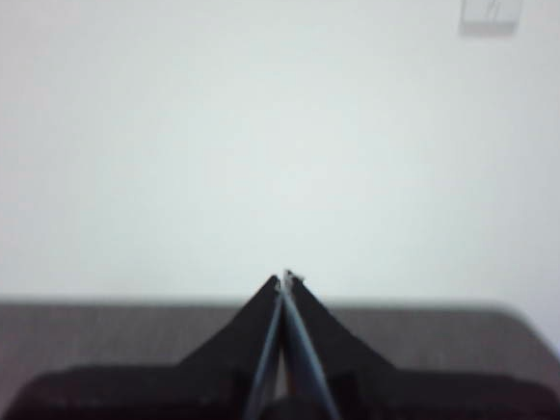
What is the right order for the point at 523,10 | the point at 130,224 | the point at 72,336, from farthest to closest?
the point at 130,224
the point at 72,336
the point at 523,10

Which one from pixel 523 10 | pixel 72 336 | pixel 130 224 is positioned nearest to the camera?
pixel 523 10

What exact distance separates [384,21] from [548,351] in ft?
1.89

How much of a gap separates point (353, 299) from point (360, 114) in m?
0.34

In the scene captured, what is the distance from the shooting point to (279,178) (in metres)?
0.74

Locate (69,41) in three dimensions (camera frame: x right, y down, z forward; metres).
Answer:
(-0.325, -0.261, 0.677)

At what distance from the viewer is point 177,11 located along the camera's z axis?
25.95 inches

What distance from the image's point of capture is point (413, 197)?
2.458 ft

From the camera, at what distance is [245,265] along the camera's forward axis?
0.79m

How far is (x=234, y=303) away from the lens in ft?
2.69

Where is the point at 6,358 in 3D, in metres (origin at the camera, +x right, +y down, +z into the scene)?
(-0.404, 0.220, 0.656)

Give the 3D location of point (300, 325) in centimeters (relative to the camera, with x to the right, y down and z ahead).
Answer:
(0.5, 2.6, 9.8)

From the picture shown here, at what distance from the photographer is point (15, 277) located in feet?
2.65

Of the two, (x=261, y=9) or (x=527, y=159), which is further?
(x=527, y=159)

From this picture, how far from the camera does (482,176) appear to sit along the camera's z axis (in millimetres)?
735

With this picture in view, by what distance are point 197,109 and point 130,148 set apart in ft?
0.43

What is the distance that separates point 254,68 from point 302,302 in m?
0.63

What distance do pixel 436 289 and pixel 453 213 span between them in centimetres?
15.0

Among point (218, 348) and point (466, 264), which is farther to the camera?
point (466, 264)

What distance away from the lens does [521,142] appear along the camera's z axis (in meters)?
0.71

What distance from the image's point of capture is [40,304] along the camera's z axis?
813mm

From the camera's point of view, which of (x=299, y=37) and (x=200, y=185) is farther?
(x=200, y=185)

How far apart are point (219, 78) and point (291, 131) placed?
14.3 cm
